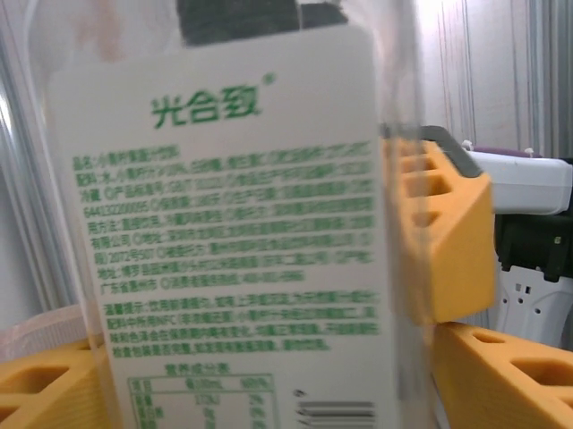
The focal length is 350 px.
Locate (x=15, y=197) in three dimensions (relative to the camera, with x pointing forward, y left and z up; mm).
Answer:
(695, 538, 31)

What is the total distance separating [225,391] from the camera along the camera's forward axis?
59 millimetres

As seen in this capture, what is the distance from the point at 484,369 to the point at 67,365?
0.085 metres

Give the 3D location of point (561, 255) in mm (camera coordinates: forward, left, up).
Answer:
(358, -290, -45)

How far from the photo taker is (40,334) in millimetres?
566

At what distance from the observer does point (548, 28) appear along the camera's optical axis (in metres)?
0.591

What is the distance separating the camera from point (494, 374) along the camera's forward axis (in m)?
0.066

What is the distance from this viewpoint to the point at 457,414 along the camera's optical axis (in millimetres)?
81

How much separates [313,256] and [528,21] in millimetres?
761

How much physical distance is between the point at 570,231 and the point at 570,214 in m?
0.019

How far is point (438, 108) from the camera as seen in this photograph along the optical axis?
0.633m

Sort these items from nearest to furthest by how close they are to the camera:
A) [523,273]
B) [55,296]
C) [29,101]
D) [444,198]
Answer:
[444,198] < [523,273] < [29,101] < [55,296]

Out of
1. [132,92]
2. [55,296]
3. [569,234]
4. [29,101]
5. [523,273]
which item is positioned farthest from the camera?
[55,296]

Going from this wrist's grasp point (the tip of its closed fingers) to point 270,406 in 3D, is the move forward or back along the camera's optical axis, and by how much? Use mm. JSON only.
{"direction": "back", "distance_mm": 35}

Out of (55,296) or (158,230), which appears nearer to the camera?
(158,230)

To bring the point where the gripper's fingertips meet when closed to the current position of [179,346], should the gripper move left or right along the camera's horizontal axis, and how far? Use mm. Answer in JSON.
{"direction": "left", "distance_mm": 18}

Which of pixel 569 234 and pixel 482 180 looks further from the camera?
pixel 569 234

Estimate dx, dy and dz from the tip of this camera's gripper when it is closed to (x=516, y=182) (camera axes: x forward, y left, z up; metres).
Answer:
(0.230, -0.218, 0.062)

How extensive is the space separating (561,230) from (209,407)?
42.6cm

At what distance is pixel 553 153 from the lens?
0.628m

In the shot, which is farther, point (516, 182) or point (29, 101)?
point (29, 101)

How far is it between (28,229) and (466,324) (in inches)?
33.34

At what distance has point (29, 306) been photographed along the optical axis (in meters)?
0.766

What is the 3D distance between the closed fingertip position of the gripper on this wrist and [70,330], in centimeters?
64.1

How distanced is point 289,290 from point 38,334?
67.6 centimetres

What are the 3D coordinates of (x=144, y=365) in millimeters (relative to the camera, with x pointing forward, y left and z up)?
(60, 24, -26)

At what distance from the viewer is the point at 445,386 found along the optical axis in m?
0.087
